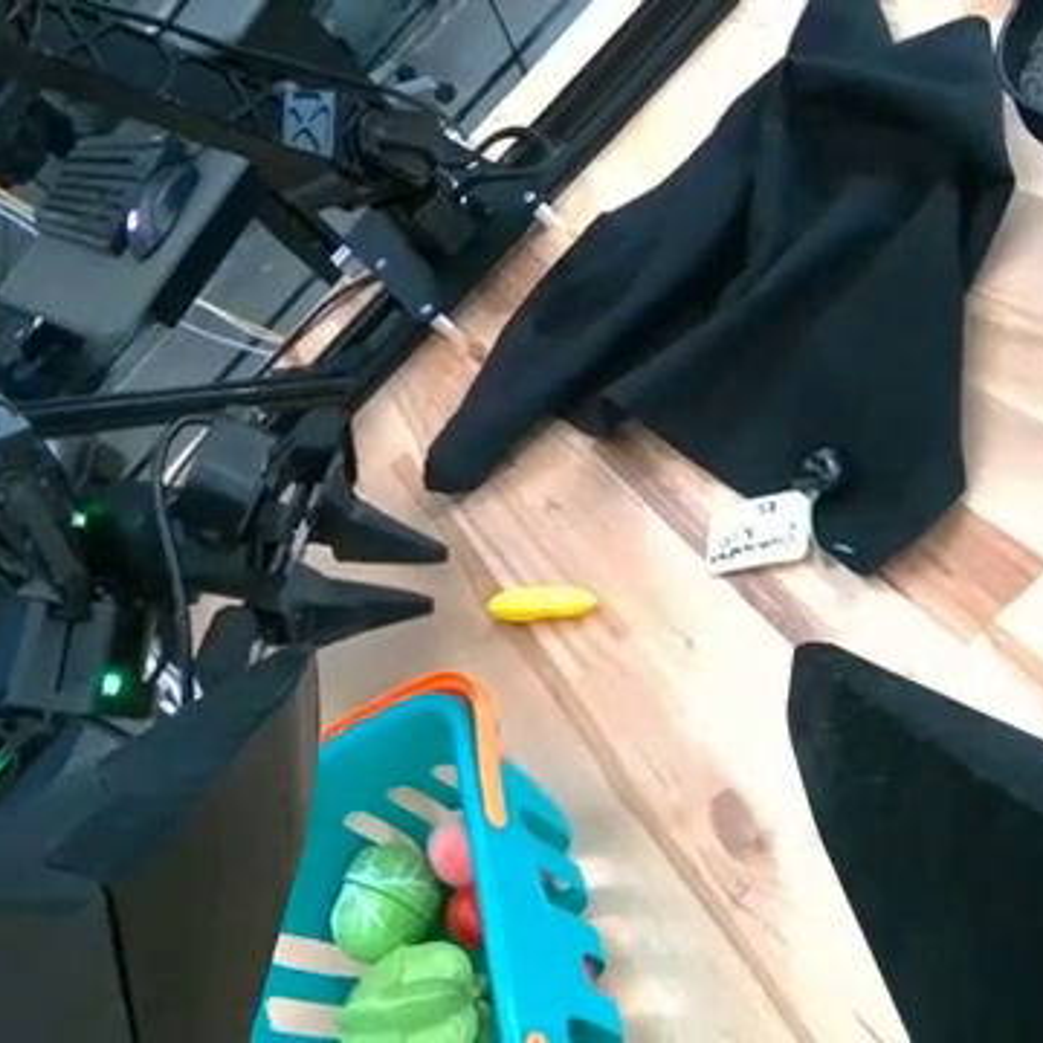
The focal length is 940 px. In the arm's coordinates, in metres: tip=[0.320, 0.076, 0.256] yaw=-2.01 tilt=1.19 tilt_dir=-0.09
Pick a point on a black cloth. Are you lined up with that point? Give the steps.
Black cloth: at (743, 317)
Where the gripper would land if lowered straight down: right of the picture
Offset right in the picture ≈ -0.031 m
Offset up in the picture ≈ 0.317 m
Picture right, in the arm's axes = (cos(yaw), sin(yaw)) = (cos(-2.01), sin(-2.01)) = (-0.425, -0.905)
Picture up, in the arm's axes = (-sin(yaw), cos(yaw)) = (0.905, -0.425)
Move = offset right × picture right + offset up × picture up = -0.031 × (-0.425, -0.905) + 0.317 × (0.905, -0.425) = (0.300, -0.107) m
Goal = tip + move = (0.320, 0.076) + (0.300, -0.107) = (0.620, -0.031) m
Length of the move = √(0.300² + (-0.107)²) = 0.319 m
Lined up (within 0.02 m)? 0.319 ≥ 0.02, so no
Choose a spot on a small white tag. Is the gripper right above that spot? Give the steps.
Small white tag: at (763, 525)
Where the gripper would land if lowered straight down: right of the picture
Offset right in the picture ≈ -0.058 m
Offset up in the picture ≈ 0.220 m
Picture right, in the arm's axes = (cos(yaw), sin(yaw)) = (cos(-2.01), sin(-2.01)) = (-0.425, -0.905)
Picture up, in the arm's axes = (-sin(yaw), cos(yaw)) = (0.905, -0.425)
Move = offset right × picture right + offset up × picture up = -0.058 × (-0.425, -0.905) + 0.220 × (0.905, -0.425) = (0.224, -0.041) m
Goal = tip + move = (0.320, 0.076) + (0.224, -0.041) = (0.544, 0.035) m
Length of the move = √(0.224² + (-0.041)²) = 0.228 m
Lined up (within 0.02 m)? 0.228 ≥ 0.02, so no
